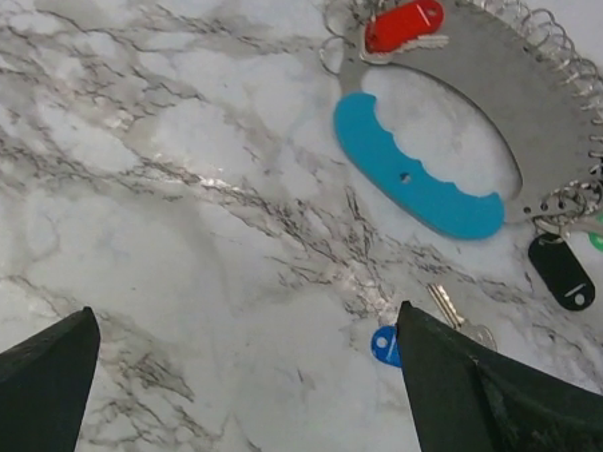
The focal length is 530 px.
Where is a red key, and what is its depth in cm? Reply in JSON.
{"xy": [419, 18], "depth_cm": 30.8}
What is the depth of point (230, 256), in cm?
31.4
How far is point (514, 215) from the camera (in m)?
0.297
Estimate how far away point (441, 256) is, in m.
0.305
